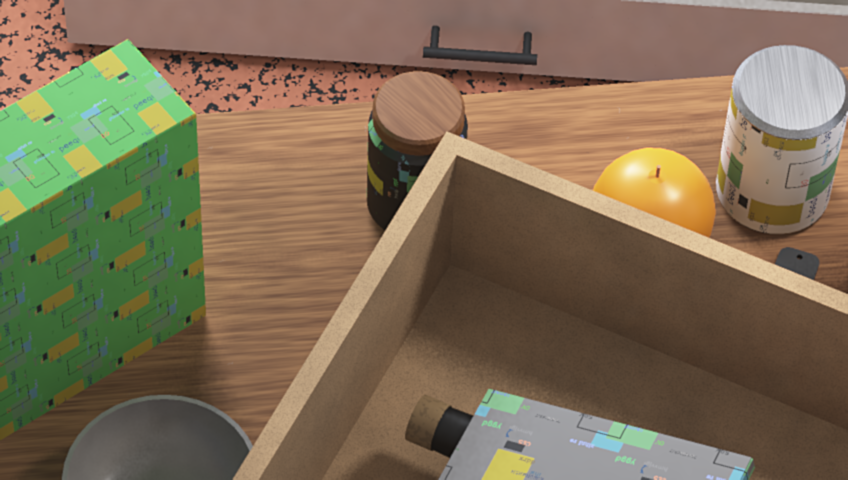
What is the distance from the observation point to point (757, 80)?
2.039 m

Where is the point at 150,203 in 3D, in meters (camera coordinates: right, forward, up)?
(-0.161, 1.923, 0.021)

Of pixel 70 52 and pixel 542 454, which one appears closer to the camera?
pixel 542 454

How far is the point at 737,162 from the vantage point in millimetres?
2064

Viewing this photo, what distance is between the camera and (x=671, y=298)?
1.998m

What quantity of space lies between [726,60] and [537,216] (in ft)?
3.711

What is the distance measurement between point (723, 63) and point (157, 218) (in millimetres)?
1252

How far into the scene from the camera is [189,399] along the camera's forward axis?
6.502ft

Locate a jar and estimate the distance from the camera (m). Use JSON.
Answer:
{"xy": [407, 136], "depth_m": 2.012}

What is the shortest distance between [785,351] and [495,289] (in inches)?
7.80

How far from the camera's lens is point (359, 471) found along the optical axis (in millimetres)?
1992

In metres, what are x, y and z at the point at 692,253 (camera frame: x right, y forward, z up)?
(0.160, 1.952, -0.008)

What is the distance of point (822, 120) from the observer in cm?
202.2

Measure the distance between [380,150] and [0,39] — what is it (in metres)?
1.203

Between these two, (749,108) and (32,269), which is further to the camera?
(749,108)

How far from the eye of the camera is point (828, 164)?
2058 millimetres

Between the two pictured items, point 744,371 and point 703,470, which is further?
point 744,371

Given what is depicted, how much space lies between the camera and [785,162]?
2038mm
